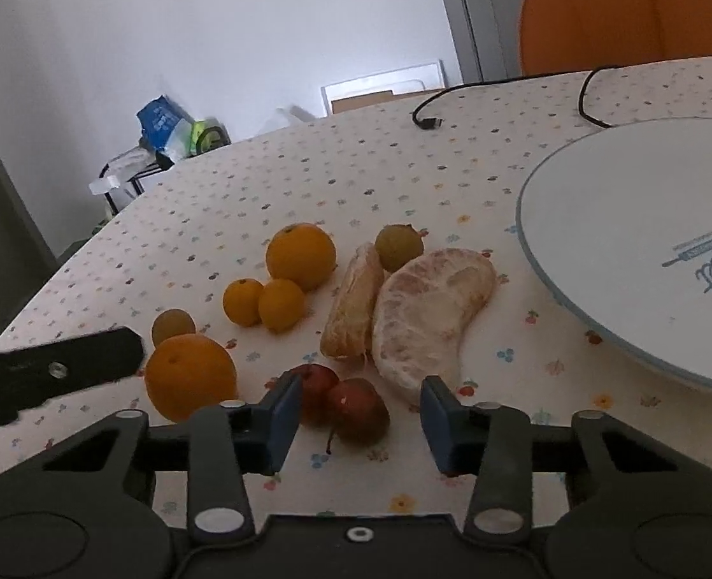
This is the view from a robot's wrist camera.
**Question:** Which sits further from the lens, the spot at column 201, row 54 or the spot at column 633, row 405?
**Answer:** spot at column 201, row 54

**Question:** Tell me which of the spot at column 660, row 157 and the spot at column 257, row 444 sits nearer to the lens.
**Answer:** spot at column 257, row 444

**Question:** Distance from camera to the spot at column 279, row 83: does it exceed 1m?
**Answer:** Yes

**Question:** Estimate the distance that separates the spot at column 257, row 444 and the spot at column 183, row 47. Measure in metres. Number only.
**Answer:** 2.0

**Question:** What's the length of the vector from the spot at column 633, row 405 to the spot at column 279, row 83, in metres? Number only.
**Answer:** 1.8

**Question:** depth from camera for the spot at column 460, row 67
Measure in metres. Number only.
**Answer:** 1.5

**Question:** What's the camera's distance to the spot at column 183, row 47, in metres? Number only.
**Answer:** 1.7

